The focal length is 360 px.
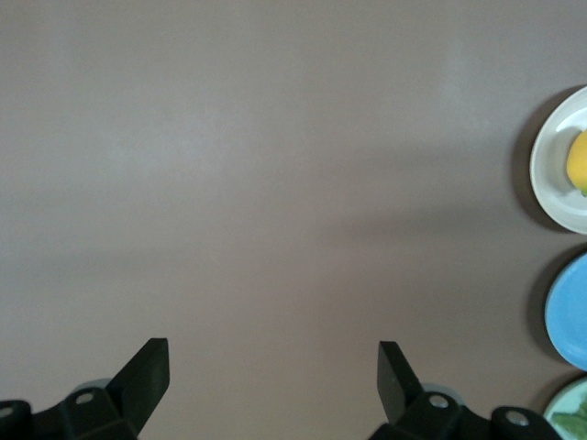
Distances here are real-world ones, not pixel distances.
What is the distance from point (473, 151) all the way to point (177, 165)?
0.401 metres

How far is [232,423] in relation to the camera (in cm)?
56.7

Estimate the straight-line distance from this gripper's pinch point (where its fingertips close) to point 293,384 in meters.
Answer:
0.429

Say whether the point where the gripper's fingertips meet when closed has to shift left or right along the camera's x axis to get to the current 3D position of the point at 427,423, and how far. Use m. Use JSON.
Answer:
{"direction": "right", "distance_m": 0.046}

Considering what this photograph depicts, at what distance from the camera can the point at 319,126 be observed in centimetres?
47.2

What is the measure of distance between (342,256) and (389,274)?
73mm

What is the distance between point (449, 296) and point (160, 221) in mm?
430

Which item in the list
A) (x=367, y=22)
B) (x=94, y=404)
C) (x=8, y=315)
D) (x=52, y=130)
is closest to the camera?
(x=94, y=404)

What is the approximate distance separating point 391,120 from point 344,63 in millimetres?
95

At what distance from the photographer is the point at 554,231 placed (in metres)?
0.493

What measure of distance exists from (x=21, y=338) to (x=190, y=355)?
0.860 feet

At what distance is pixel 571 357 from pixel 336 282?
1.192 ft

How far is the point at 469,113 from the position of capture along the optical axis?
0.464 metres

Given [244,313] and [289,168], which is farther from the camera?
[244,313]

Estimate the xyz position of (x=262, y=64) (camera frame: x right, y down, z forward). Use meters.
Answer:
(-0.043, -0.206, 0.458)

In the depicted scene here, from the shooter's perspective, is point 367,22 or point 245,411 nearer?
point 367,22

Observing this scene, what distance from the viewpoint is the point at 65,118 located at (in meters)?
0.476

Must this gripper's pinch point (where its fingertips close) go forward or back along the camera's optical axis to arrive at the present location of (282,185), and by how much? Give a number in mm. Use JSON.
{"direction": "forward", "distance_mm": 324}

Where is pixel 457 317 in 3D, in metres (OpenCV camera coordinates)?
(0.238, 0.138, 0.522)

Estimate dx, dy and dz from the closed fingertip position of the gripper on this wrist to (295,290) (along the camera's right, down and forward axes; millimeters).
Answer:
(9, 34, 354)

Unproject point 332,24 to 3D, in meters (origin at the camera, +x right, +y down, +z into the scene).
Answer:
(0.046, -0.253, 0.447)

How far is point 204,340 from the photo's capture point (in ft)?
1.765

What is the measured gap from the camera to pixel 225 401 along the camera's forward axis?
1.833ft

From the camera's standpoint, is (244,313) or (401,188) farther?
(244,313)

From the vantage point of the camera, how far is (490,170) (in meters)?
0.479

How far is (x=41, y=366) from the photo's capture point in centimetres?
55.2

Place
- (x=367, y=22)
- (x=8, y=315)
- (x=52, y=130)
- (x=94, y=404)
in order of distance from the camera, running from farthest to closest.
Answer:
(x=8, y=315)
(x=52, y=130)
(x=367, y=22)
(x=94, y=404)
